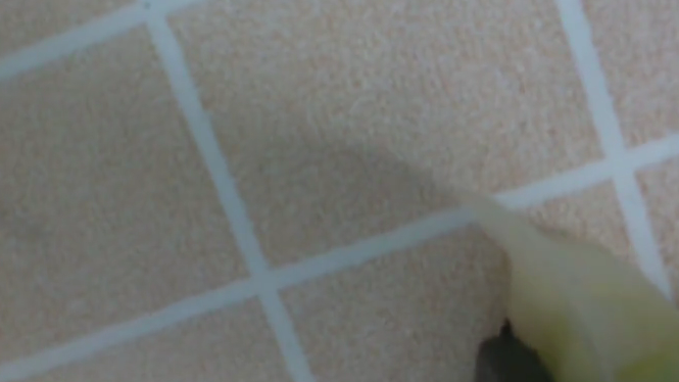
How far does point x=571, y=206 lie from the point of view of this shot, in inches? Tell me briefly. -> Looking through the camera, point x=571, y=206 is about 5.0 in away.
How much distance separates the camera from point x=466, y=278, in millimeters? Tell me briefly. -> The range from the camera to point x=466, y=278 is 130 mm.
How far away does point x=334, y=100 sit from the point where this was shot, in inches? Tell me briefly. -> Seen from the camera, point x=334, y=100 lies at a depth of 4.9 in.
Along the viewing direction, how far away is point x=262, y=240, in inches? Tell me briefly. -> Point x=262, y=240 lies at roughly 5.1 in from the camera.
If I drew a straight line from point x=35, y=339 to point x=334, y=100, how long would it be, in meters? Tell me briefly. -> Going straight from point x=35, y=339 to point x=334, y=100 covers 0.057 m.
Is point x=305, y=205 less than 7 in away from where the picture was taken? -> yep
